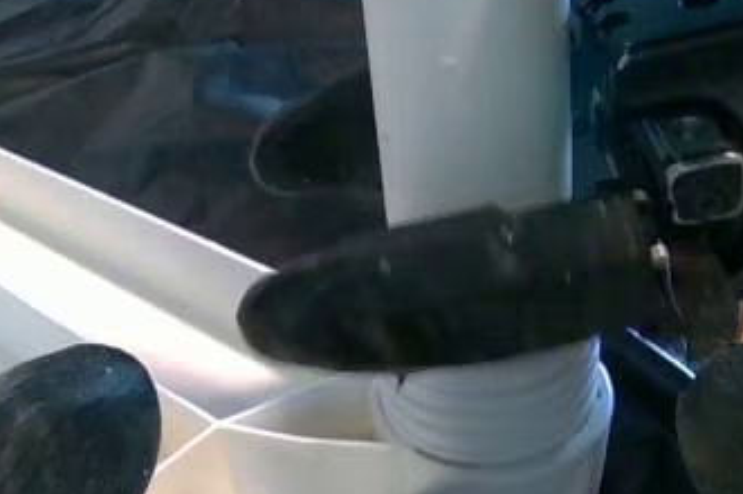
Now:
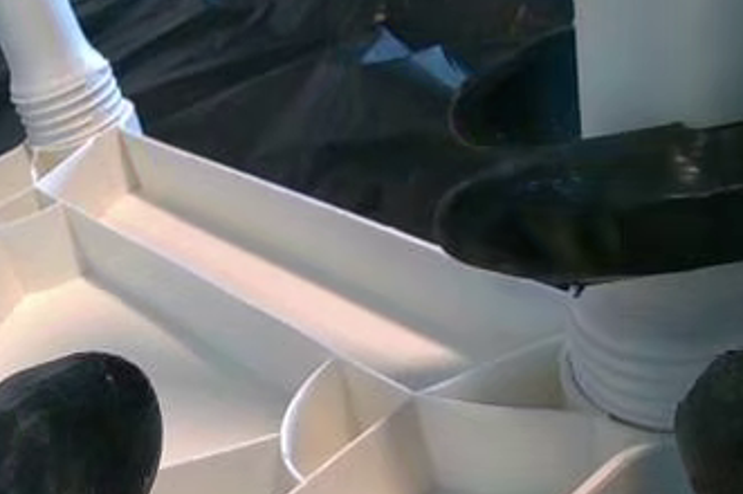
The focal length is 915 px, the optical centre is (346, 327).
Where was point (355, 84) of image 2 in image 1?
[193, 87]
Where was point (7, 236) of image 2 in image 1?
out of view
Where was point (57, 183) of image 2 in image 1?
out of view
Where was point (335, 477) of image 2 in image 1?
out of view
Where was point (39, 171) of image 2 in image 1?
out of view
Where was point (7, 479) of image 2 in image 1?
on the gripper
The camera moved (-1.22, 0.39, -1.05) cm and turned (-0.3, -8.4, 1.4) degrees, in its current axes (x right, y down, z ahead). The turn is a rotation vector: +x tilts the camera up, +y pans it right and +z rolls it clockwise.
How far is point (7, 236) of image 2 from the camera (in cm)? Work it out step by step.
In image 1: out of view, so can't triangulate
Depth by eye ≈ 31.3 cm
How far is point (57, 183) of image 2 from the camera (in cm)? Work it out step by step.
In image 1: out of view, so can't triangulate
Depth by eye ≈ 33.8 cm
